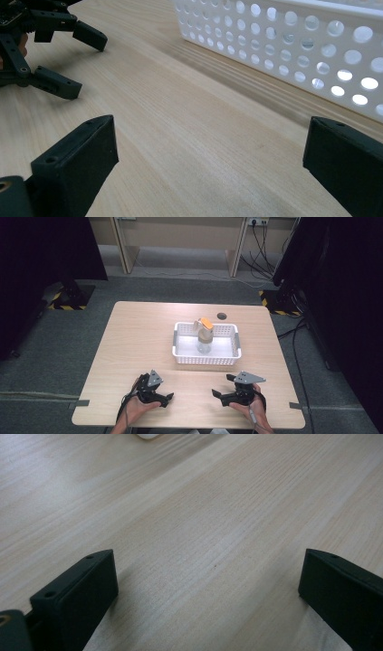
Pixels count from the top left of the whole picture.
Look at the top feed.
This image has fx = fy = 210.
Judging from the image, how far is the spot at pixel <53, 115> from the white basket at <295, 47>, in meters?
approximately 0.23 meters
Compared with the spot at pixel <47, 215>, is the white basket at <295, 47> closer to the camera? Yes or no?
no
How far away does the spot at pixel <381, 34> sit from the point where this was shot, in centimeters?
approximately 11 centimeters
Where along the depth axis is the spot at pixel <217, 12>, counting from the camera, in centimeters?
approximately 19 centimeters
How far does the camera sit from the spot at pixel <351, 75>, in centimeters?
approximately 14 centimeters
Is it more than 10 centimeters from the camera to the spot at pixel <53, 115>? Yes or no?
yes
